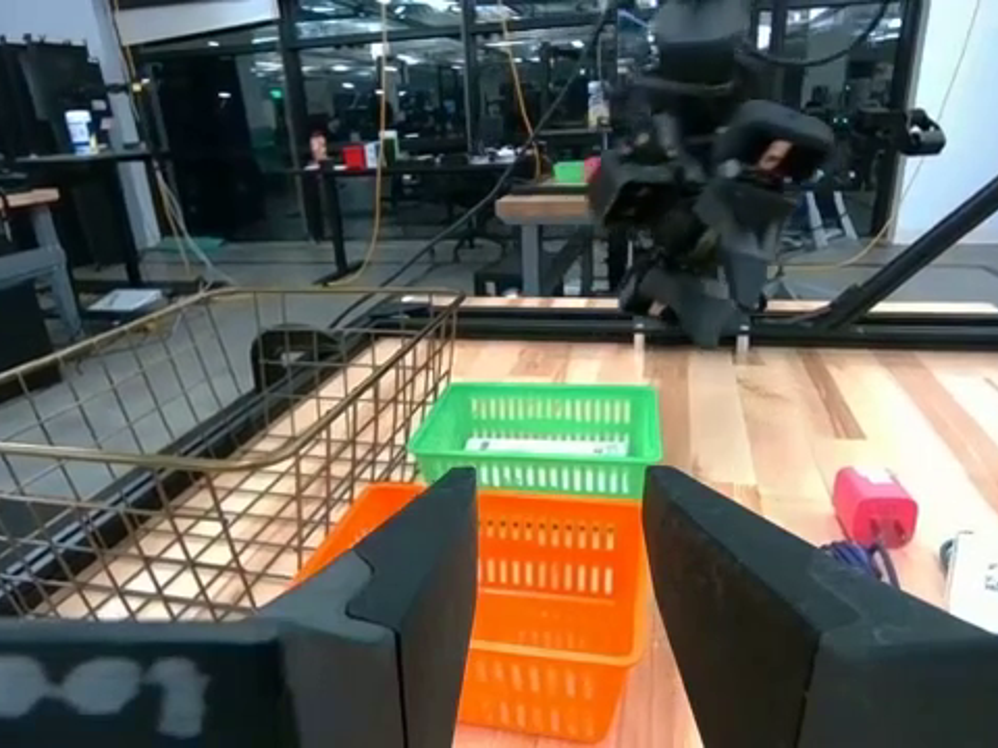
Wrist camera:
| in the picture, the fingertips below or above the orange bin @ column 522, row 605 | above |
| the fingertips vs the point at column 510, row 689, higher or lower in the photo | higher |
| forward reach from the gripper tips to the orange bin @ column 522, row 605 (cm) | 19.6 |
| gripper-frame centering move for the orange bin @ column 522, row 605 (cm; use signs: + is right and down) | [-0.2, 17.6] |
